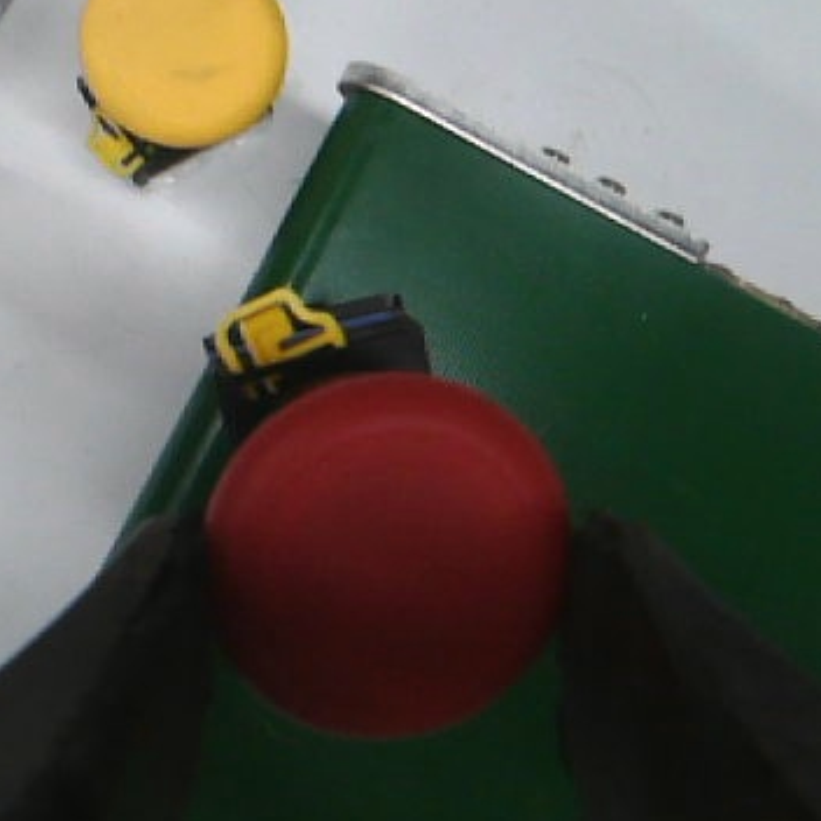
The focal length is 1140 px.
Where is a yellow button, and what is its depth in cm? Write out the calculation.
Pixel: (183, 24)
Endpoints: (82, 44), (285, 44)
Apparent size = 285 - 82 = 203 px
Actual size ≈ 3.7 cm
Depth = focal length × actual size / apparent size = 1140 × 3.7 / 203 = 20.8 cm
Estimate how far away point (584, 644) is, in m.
0.121
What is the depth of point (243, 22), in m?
0.212
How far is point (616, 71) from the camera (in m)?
0.304
